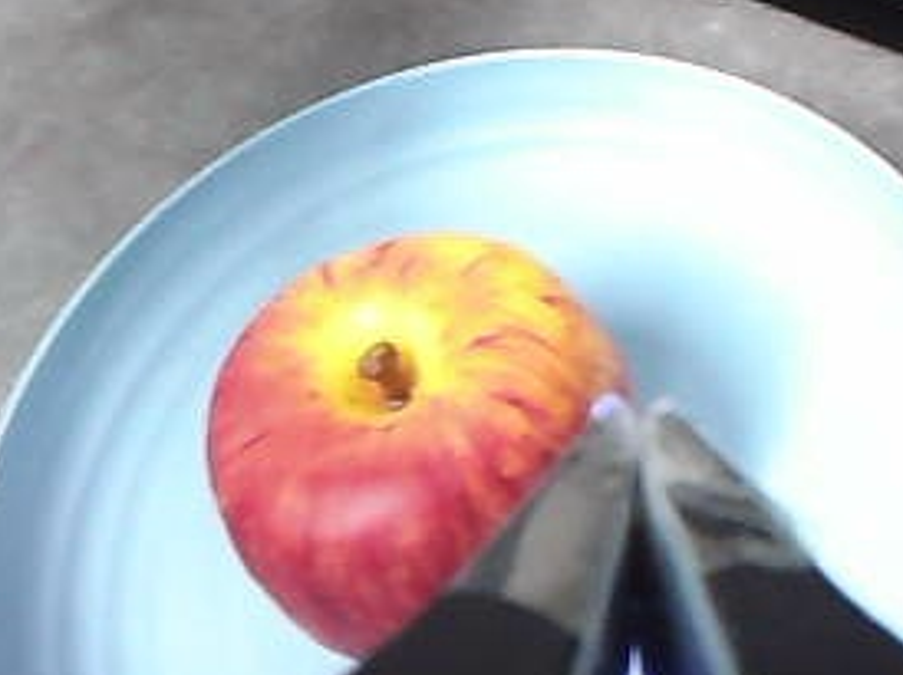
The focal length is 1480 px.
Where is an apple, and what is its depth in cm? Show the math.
Pixel: (400, 439)
Edge pixels: (242, 559), (541, 261)
Size in pixels = √((541 - 242)² + (559 - 261)²) = 422 px
True size ≈ 6.5 cm
Distance from the camera = focal length · true size / size in pixels = 1480 · 6.5 / 422 = 22.8 cm
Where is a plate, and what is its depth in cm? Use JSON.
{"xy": [845, 334], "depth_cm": 29.7}
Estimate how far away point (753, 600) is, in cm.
9.5
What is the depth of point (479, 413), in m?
0.226
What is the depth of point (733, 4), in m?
0.355
